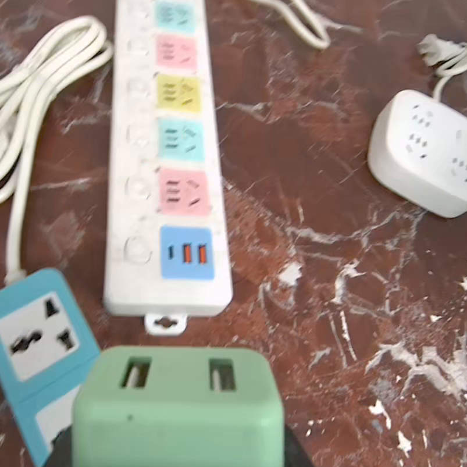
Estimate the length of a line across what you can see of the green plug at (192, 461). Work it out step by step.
Real size ≈ 3.9 cm
Opposite edges: (72, 461), (283, 461)
Size in the image = 283 - 72 = 211 px
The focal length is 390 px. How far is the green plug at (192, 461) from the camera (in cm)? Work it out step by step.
Depth = focal length · real size / size in the image = 390 · 3.9 / 211 = 7.2 cm
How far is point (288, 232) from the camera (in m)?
0.31
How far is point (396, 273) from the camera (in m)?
0.32
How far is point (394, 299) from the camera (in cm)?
30.4
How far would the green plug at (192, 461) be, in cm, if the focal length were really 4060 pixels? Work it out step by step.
Depth = focal length · real size / size in the image = 4060 · 3.9 / 211 = 75.0 cm
